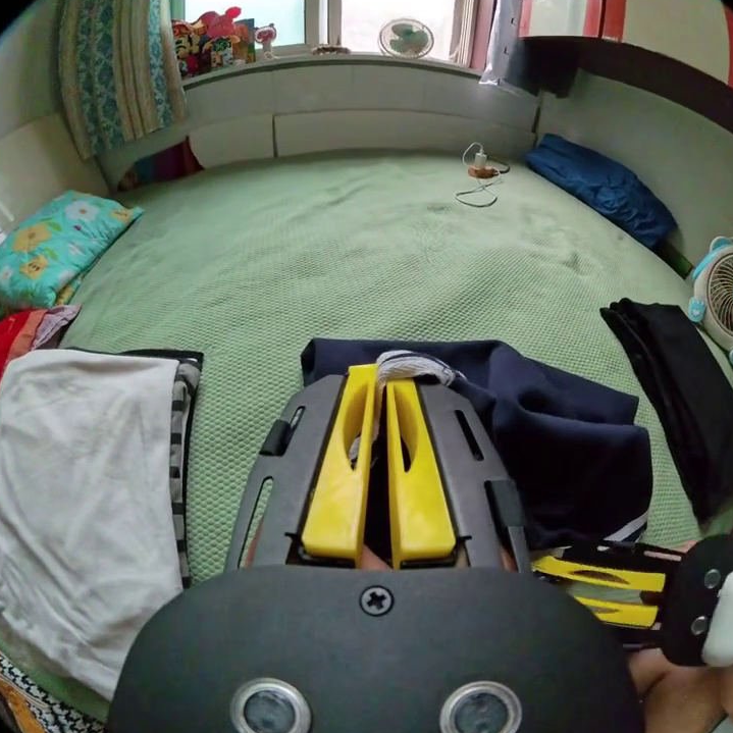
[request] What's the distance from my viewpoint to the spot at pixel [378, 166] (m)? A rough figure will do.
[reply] 0.94 m
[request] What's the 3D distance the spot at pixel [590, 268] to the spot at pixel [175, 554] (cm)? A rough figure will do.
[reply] 88 cm
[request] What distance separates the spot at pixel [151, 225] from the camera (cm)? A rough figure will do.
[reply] 71 cm
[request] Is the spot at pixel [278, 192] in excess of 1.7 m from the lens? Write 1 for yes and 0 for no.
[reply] 0
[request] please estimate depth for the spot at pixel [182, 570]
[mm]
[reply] 195 mm
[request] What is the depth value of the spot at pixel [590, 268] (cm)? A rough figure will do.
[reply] 53 cm
